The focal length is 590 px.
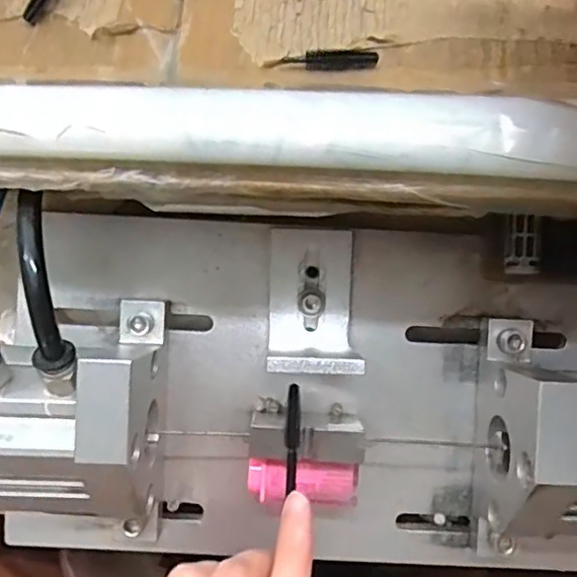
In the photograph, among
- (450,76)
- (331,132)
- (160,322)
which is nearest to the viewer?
(331,132)

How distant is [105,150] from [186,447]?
14.7cm

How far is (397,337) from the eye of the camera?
0.279 meters

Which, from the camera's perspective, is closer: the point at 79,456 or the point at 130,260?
the point at 79,456

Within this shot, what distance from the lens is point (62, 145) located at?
19.3 cm

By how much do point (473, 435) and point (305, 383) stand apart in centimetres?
8.3

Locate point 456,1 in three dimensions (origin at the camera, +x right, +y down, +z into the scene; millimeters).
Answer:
(62, -107, 218)

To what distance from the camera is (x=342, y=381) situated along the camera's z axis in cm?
28.0

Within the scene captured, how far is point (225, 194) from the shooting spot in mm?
203

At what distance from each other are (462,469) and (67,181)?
0.704 ft

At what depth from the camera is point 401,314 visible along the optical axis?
0.916 ft

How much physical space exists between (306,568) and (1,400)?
5.11 inches

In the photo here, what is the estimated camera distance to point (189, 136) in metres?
0.192

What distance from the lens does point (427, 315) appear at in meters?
0.279

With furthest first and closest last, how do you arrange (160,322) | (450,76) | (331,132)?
1. (160,322)
2. (450,76)
3. (331,132)

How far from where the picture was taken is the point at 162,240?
280 mm

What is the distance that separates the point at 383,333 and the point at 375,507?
8.3 cm

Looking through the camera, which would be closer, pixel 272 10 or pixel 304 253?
pixel 272 10

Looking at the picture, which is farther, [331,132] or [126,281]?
[126,281]

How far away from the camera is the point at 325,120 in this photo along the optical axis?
0.190 m

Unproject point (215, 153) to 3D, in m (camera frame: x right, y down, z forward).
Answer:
(-0.024, -0.044, 0.193)

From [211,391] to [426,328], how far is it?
0.106m

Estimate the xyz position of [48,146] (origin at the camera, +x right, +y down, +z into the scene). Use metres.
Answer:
(-0.079, -0.047, 0.193)
